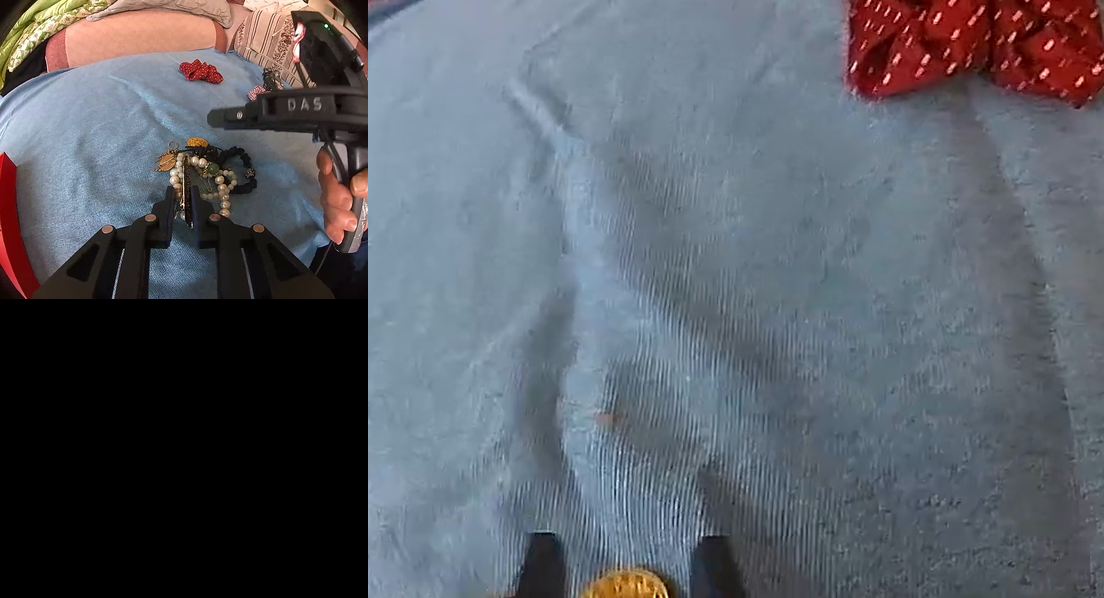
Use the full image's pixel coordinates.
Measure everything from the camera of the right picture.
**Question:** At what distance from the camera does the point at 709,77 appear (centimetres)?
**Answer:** around 26.6 centimetres

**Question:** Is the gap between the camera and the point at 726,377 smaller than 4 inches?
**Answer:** no

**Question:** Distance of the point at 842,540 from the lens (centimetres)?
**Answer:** around 15.2 centimetres

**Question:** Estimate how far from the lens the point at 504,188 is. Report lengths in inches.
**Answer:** around 10.5 inches

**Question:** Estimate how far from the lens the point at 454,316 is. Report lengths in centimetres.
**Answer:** around 23.4 centimetres

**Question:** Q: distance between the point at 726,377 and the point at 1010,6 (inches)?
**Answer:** around 5.7 inches

